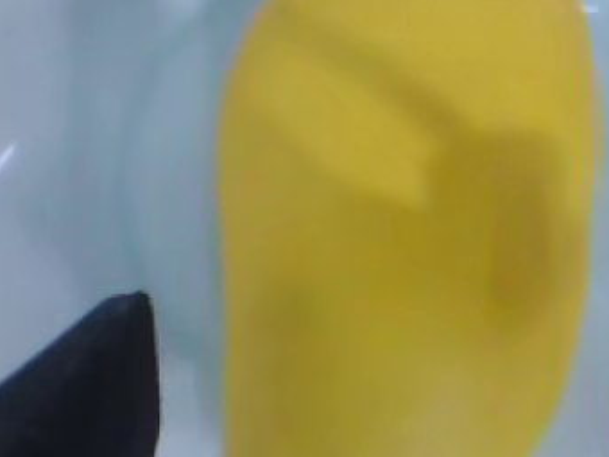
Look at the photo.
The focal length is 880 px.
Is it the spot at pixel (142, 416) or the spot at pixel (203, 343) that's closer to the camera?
the spot at pixel (142, 416)

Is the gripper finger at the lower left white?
No, it's black.

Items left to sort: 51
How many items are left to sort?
51 items

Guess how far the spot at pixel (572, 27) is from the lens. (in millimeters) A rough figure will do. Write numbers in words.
one hundred forty-nine millimetres

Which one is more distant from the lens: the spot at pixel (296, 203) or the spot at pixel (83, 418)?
the spot at pixel (296, 203)

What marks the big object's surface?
darker shadow patches

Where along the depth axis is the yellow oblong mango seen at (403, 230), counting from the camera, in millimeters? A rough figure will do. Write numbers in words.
one hundred thirty-five millimetres

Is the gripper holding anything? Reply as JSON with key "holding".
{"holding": null}

